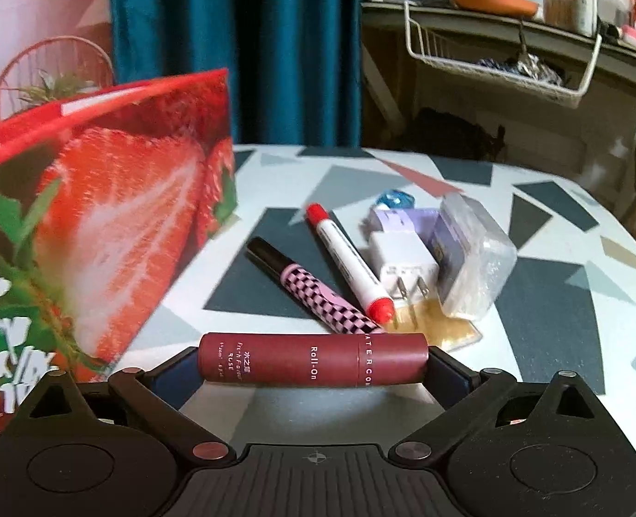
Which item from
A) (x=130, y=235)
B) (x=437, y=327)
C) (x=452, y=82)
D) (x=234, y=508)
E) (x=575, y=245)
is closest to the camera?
(x=234, y=508)

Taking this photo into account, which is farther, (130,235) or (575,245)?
(575,245)

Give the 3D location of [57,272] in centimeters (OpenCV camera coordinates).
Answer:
(-11.3, 0.5, 11.9)

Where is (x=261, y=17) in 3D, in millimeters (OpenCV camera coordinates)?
(-88, -387, 452)

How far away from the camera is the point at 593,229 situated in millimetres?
318

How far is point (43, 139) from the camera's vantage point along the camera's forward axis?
0.100 meters

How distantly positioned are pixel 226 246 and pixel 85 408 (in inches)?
8.50

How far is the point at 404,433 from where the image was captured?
0.469 feet

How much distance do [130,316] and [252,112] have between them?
0.465 meters

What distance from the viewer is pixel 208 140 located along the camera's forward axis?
24.6 centimetres

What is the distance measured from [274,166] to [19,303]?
1.180 feet

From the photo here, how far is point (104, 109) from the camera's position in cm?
13.1

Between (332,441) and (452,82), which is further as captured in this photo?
(452,82)

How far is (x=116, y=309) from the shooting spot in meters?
0.165

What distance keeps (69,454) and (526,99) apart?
47.36 inches

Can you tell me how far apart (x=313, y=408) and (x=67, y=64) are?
1.142 m

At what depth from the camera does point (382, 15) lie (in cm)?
55.4

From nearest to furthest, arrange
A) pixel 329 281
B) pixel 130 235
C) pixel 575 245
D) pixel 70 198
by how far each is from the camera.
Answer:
1. pixel 70 198
2. pixel 130 235
3. pixel 329 281
4. pixel 575 245

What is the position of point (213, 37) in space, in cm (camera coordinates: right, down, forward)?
(-16.0, -34.4, 43.9)

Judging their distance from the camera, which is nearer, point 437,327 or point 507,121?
point 437,327

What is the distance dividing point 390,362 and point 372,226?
165 mm

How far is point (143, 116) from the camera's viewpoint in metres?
0.163

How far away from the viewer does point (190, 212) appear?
0.238 metres
